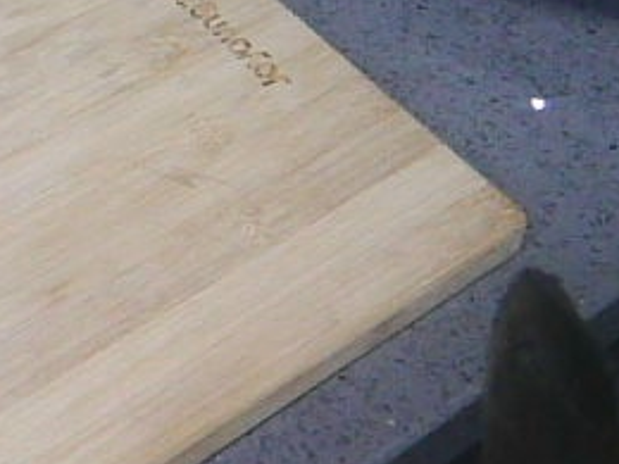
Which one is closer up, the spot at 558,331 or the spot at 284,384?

the spot at 558,331

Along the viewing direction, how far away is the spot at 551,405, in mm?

approximately 101 mm

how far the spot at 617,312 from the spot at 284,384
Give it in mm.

approximately 108 mm

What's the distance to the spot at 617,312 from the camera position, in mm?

approximately 362 mm

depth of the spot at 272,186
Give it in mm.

approximately 354 mm

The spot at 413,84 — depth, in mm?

approximately 397 mm

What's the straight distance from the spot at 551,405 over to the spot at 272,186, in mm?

approximately 257 mm

